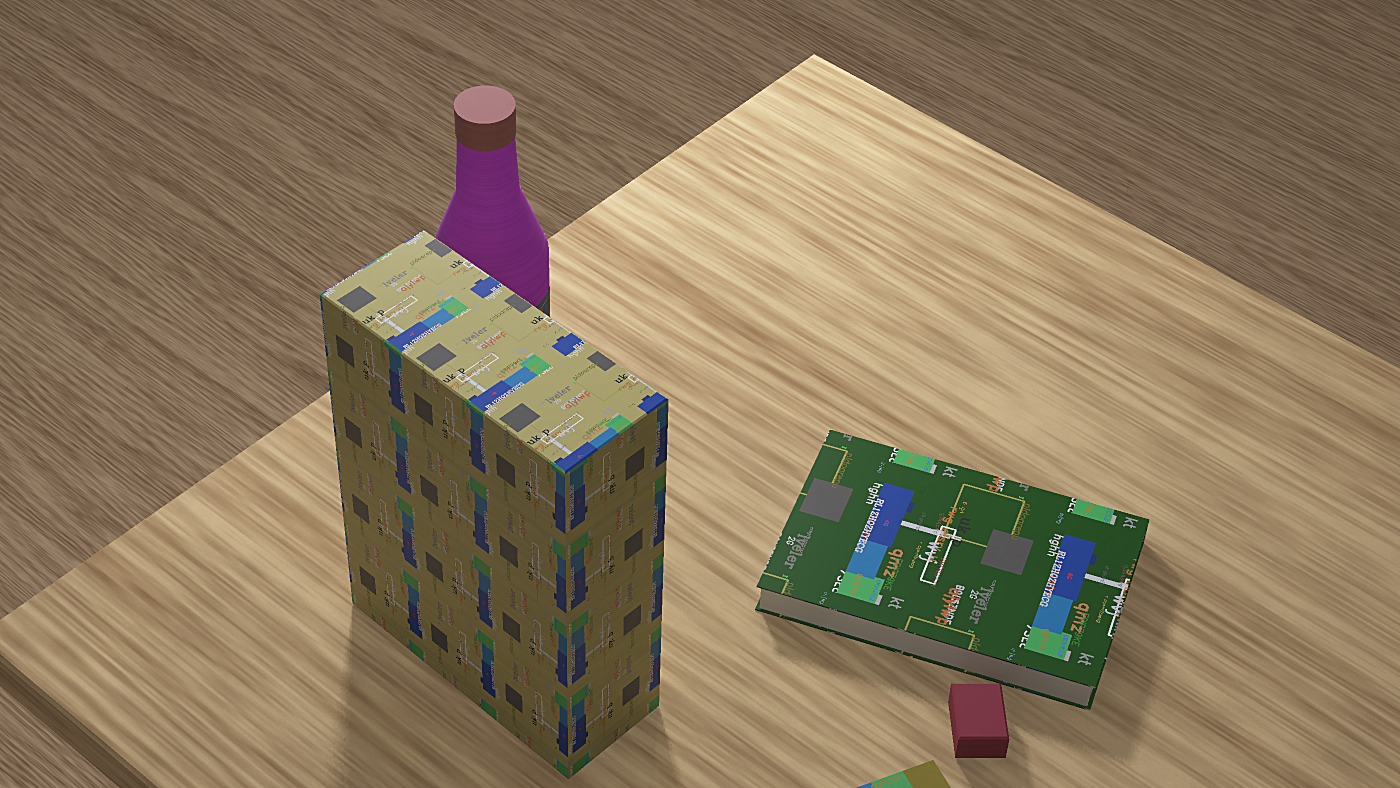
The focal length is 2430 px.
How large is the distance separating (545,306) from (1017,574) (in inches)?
11.07

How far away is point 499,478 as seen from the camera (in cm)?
107.1

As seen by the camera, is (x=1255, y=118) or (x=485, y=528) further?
(x=1255, y=118)

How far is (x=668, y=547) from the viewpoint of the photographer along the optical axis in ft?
4.230

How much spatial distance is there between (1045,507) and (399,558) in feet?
1.140

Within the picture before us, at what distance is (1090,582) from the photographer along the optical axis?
4.120 ft

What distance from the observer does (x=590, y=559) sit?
3.553 feet

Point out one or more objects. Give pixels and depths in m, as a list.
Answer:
- box (500, 497): 1.080 m

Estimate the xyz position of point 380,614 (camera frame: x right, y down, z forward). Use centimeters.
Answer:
(-16.2, 11.2, 123.6)

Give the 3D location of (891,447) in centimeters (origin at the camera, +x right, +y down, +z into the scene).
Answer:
(10.4, 2.9, 132.0)

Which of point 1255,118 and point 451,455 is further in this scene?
point 1255,118

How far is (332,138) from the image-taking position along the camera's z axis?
276.9 centimetres

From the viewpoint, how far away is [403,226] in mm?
2665

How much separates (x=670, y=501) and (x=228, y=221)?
1.459m

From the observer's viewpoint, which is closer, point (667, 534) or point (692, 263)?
point (667, 534)

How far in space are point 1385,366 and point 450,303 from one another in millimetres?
595

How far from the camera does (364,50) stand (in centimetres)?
288.9

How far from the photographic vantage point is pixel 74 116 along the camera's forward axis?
2783mm
